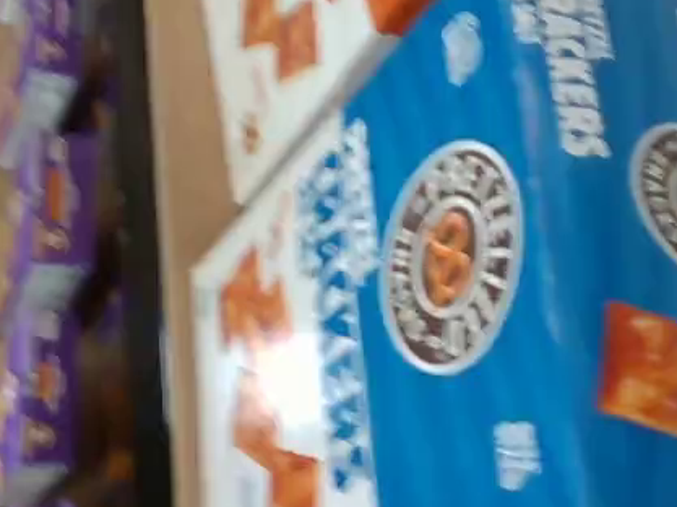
The surface at (315, 486) is at a depth of 28.2 centimeters.
Along the optical axis, the surface at (116, 319) is offset behind the surface at (578, 410) by 80.0 centimeters.
Along the camera's viewing axis, the surface at (565, 301) is 20.0 centimeters out.
Of the surface at (142, 91) and the surface at (357, 49), nearest the camera position is the surface at (357, 49).
